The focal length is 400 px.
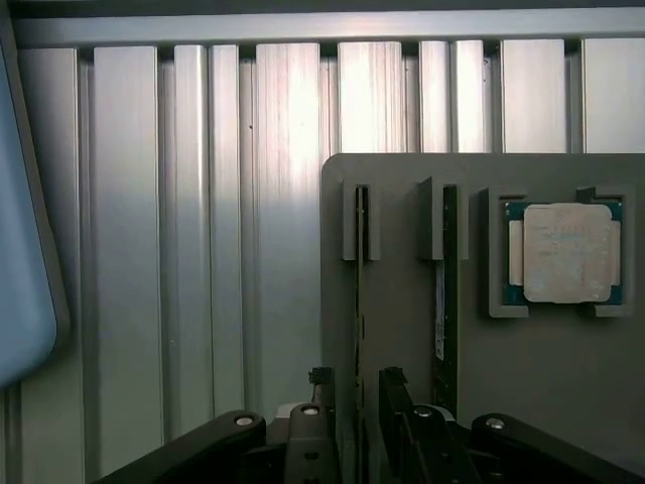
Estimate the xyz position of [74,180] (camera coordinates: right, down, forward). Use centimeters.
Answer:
(-12.1, -3.2, 19.2)

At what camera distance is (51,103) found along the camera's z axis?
19.2 centimetres

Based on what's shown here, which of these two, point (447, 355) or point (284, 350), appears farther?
point (284, 350)

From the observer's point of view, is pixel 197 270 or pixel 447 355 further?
pixel 197 270

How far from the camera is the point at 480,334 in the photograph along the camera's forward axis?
0.18 metres

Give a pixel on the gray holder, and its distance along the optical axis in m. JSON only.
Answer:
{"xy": [403, 301], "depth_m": 0.183}

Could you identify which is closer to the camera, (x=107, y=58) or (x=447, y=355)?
(x=447, y=355)

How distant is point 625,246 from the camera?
17.1cm

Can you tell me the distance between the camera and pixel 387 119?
19.2 centimetres

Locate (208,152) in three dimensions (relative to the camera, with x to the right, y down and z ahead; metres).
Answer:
(-0.055, -0.046, 0.193)

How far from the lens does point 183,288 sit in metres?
0.19

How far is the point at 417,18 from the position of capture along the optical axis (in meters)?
0.19

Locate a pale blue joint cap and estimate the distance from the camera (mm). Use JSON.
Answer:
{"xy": [25, 252], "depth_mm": 160}

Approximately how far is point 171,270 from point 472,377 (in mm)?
151

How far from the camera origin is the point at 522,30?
191 millimetres

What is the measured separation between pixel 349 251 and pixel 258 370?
0.08 metres

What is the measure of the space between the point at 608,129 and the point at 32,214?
10.40 inches

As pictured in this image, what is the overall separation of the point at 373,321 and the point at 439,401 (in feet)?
0.15

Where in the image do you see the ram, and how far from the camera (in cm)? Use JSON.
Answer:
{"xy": [360, 301], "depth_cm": 15.8}

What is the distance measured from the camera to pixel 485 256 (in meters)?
0.18
